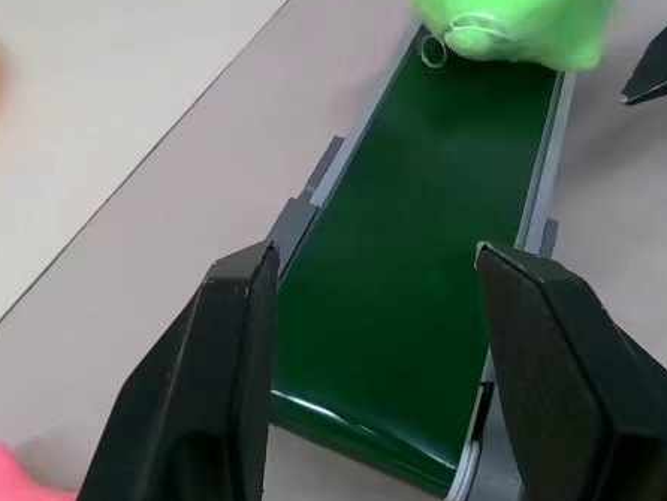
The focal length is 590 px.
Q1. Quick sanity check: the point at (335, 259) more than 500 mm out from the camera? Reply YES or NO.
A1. NO

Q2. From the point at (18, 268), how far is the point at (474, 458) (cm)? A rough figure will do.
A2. Best guess: 24 cm.

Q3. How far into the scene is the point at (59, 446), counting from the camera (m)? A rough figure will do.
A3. Roughly 0.25 m.

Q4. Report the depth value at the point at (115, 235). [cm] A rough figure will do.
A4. 32 cm.

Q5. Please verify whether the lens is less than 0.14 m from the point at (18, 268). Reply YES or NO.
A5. NO

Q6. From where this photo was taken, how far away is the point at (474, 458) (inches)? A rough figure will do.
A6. It's about 7 in away.

